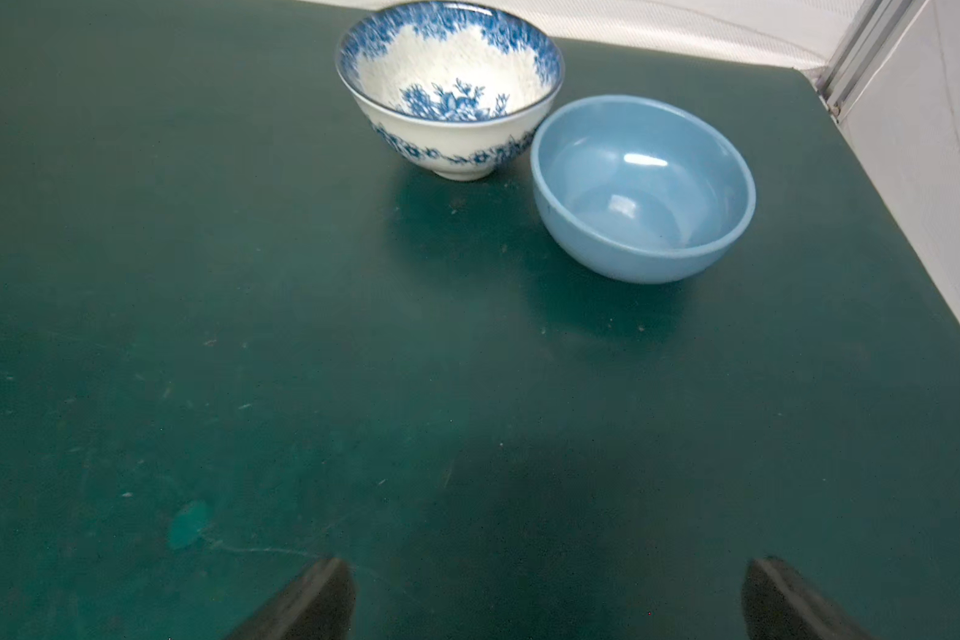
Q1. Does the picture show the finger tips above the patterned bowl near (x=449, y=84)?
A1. No.

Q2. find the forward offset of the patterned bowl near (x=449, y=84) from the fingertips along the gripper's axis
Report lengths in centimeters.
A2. Approx. 24.6 cm.

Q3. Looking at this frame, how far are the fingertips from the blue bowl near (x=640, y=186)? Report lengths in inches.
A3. Roughly 9.2 in.

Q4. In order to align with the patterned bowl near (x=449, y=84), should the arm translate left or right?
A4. For the patterned bowl near (x=449, y=84), it's left.

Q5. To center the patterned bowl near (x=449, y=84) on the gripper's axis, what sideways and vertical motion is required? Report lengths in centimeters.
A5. Move 6.1 cm left and 11.0 cm up.

